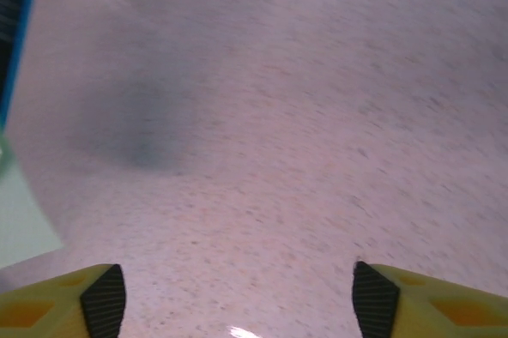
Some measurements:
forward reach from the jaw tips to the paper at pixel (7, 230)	12.1 cm.
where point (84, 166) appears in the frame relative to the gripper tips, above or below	Above.
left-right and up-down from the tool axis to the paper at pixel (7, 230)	16.4 cm to the left; 8.0 cm down.
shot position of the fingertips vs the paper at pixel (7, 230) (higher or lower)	Lower.
